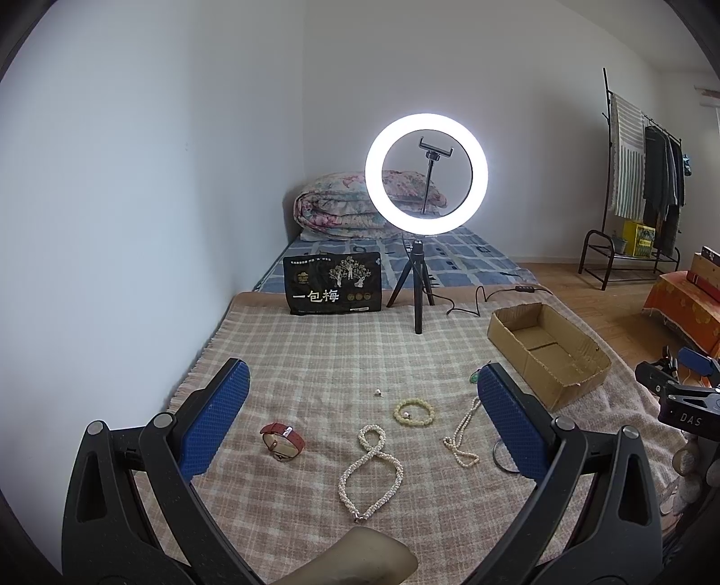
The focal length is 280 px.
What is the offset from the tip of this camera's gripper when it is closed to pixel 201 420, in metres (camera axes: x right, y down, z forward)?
(-0.050, 0.008, -0.062)

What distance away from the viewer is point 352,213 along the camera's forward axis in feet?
4.226

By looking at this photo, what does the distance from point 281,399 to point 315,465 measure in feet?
0.451

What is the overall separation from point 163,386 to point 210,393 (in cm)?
45.8

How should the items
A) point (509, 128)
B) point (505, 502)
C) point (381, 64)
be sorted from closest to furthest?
point (505, 502), point (381, 64), point (509, 128)

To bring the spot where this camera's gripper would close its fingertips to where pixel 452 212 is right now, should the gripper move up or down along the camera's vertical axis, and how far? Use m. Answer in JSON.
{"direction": "up", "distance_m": 0.187}

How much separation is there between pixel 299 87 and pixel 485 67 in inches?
48.66

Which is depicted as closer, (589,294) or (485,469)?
(485,469)

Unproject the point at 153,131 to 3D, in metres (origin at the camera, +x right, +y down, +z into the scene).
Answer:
(-0.369, -0.272, 0.331)

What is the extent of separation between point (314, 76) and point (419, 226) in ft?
4.860

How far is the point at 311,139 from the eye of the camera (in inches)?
60.99

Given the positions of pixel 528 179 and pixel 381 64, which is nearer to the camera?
pixel 381 64

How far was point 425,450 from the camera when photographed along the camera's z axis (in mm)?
325

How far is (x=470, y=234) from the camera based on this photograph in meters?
1.434

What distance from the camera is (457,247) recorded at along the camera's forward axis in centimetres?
123.3

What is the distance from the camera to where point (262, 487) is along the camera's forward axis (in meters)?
0.270

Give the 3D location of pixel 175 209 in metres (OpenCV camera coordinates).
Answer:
(-0.365, -0.146, 0.442)

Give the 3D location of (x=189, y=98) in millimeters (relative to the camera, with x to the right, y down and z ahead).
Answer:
(-370, -400, 411)

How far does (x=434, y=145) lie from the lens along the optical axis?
1.622 feet

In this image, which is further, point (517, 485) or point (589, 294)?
point (589, 294)

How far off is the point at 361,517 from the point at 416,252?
51.5cm

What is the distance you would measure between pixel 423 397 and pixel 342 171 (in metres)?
1.527

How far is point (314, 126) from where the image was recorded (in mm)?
1512

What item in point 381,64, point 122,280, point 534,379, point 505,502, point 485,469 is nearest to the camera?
point 505,502

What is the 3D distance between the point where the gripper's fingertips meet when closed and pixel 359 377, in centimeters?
36.4

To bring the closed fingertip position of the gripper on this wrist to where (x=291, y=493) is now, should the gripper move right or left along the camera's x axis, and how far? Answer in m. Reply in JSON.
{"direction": "left", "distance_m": 0.087}

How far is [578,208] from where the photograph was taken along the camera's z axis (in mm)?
1676
